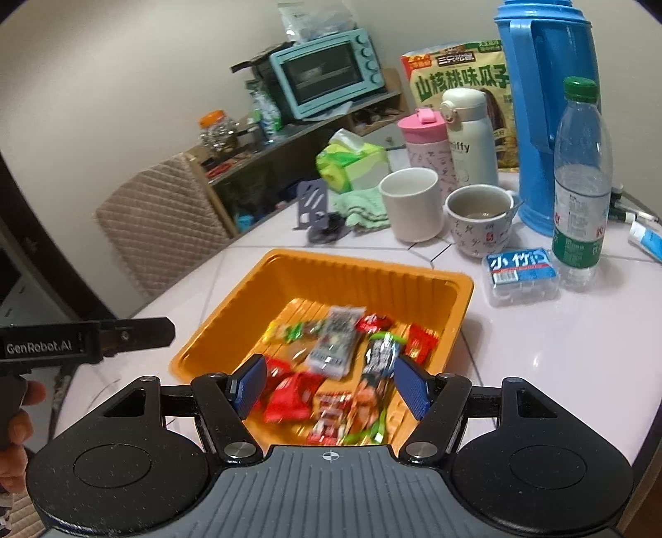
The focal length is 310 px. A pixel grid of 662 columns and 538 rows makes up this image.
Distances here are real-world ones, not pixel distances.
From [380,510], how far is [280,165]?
150.8 centimetres

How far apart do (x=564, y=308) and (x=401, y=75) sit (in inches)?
47.83

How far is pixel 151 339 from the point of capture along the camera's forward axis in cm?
16.3

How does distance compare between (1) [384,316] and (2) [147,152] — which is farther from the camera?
(2) [147,152]

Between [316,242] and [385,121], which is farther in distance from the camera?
[385,121]

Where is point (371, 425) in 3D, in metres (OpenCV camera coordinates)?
(0.036, 0.123, 0.253)

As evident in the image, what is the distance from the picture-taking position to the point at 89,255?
1124mm

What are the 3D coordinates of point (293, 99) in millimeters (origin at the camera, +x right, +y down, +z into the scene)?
(-140, -707, 1019)

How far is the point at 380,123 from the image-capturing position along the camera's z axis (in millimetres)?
1160

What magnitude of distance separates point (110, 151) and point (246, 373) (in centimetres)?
140.5

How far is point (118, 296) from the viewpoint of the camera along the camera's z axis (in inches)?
50.78

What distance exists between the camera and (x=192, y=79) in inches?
39.97

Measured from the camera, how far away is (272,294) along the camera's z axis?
1.359ft

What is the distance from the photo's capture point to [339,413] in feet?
0.894

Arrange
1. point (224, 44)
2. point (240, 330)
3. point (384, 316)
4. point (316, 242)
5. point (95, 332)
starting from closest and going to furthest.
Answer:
point (95, 332) → point (384, 316) → point (240, 330) → point (316, 242) → point (224, 44)

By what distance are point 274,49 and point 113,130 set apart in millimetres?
748

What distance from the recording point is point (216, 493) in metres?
0.043

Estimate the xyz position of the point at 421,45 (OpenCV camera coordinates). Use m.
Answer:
(0.347, -0.912, 0.874)

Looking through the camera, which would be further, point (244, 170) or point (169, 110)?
point (244, 170)

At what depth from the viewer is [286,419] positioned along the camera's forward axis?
0.279 metres

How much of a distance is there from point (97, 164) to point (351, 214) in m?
1.221

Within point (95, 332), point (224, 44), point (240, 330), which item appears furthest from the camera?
point (224, 44)

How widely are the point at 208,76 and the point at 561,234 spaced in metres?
1.398
